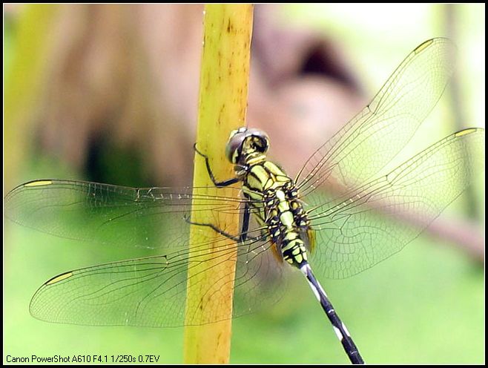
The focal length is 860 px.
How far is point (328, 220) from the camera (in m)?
0.135
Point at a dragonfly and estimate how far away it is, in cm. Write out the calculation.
Location: (268, 212)
Edges: (34, 294), (483, 142)
Apparent size = sqrt((483 - 34)^2 + (294 - 142)^2) = 474 px
Actual size: about 7.0 cm
Distance = focal length * actual size / apparent size = 860 * 7.0 / 474 = 12.7 cm
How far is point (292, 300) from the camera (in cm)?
18.7
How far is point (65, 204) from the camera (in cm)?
12.1
